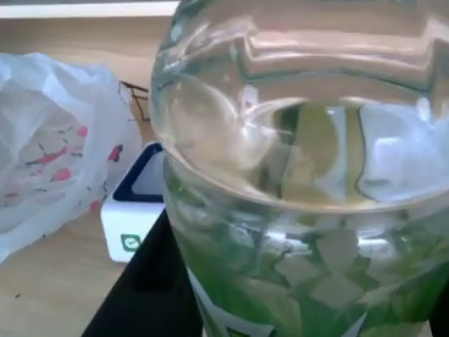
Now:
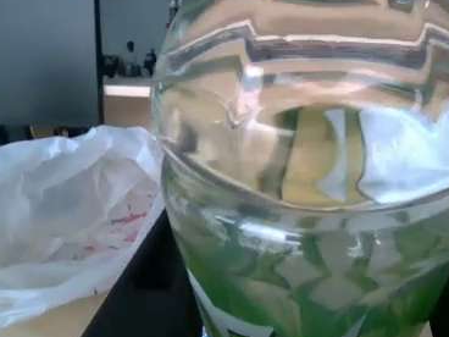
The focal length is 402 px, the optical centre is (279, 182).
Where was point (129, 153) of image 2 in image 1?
[33, 83]
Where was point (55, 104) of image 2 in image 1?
out of view
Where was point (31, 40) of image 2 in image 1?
out of view
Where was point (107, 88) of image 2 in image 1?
out of view
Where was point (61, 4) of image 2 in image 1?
out of view
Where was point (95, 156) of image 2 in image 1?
out of view
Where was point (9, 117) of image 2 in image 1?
out of view
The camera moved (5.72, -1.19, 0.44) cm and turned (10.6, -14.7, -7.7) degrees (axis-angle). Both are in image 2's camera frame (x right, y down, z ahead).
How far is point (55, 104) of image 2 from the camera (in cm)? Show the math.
Same point in image 1: out of view, so can't triangulate
Estimated depth ≈ 85.5 cm
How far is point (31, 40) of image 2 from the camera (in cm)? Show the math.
Same point in image 1: out of view, so can't triangulate
Estimated depth ≈ 85.1 cm
